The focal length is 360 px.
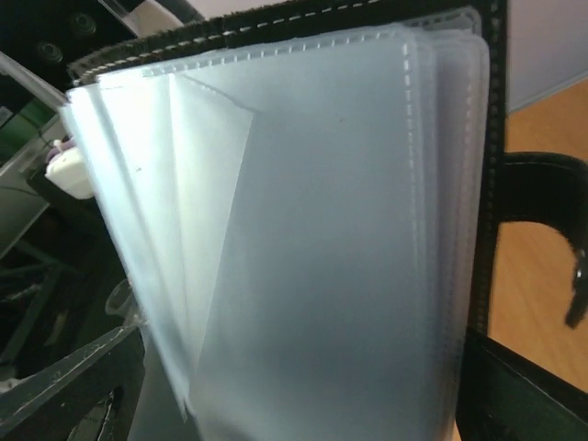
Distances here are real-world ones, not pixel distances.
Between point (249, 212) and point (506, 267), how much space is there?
0.487 metres

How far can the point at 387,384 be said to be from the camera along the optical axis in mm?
84

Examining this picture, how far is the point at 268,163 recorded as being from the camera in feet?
0.215

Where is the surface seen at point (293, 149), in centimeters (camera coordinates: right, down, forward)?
(0.0, -1.2, 6.4)

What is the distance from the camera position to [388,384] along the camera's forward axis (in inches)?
3.30

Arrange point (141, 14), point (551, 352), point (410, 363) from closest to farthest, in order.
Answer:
point (410, 363) → point (141, 14) → point (551, 352)

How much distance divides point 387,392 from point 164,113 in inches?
3.10

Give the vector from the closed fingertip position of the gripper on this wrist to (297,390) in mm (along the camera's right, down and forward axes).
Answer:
(1, 8, -8)

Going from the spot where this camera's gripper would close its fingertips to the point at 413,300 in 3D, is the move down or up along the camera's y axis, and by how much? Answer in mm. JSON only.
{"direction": "up", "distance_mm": 18}

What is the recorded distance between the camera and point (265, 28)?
0.205ft

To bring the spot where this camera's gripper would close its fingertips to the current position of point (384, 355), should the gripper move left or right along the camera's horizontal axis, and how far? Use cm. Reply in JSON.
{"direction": "right", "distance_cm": 2.0}

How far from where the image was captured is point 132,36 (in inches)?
5.49

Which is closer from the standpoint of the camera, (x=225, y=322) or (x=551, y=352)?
(x=225, y=322)

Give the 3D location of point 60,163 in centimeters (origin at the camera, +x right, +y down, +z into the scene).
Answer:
(-25.8, -6.1, 39.9)

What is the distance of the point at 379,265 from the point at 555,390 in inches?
1.37

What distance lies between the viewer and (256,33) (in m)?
0.063

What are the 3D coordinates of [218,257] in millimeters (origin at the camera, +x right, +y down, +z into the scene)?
(-15, 8, 75)

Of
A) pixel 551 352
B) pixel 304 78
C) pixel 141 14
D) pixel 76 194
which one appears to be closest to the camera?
pixel 304 78

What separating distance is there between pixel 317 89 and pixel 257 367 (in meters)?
0.063

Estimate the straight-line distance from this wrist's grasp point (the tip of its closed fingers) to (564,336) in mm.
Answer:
420

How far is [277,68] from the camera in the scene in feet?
0.201

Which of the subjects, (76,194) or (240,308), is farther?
(76,194)

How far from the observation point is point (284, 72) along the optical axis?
0.200 ft

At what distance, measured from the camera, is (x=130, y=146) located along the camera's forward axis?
0.238ft

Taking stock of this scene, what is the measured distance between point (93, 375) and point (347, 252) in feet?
0.183

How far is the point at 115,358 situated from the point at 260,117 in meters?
0.061
